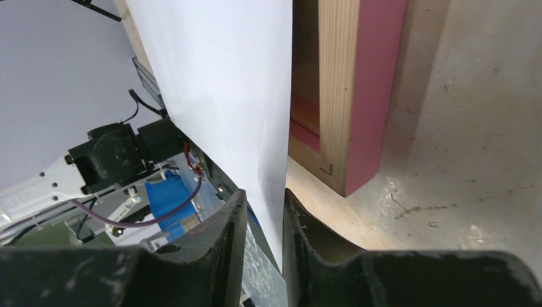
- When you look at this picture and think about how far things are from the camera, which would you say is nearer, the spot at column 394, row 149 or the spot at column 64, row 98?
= spot at column 394, row 149
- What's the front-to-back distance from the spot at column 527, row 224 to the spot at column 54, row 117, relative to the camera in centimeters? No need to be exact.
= 52
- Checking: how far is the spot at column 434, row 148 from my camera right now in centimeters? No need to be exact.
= 9
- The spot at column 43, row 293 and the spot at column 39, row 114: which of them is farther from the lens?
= spot at column 39, row 114
